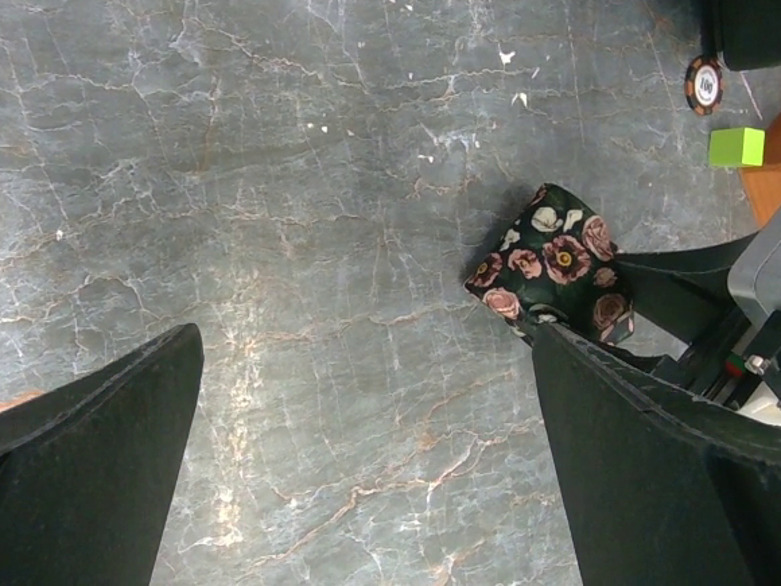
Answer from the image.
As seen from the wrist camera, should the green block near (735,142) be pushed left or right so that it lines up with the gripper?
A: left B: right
A
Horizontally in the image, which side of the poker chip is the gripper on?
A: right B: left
B
